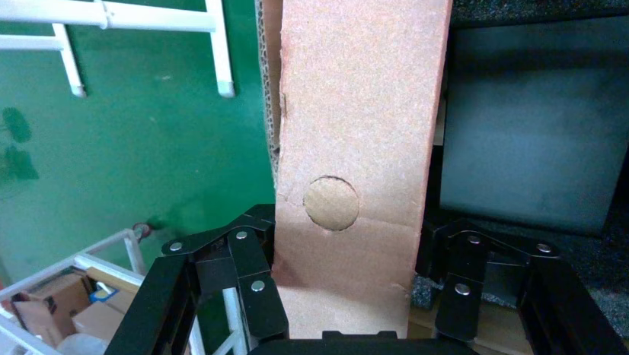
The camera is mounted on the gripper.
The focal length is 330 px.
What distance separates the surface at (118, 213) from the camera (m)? ~2.04 meters
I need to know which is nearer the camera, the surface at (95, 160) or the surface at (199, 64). The surface at (199, 64)
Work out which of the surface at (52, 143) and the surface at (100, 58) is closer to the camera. The surface at (100, 58)
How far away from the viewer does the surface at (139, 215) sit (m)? ~1.93 meters
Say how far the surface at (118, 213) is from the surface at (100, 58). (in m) ~0.95 meters
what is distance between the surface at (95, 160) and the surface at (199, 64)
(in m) ~1.09 meters
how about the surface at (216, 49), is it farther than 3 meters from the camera Nope
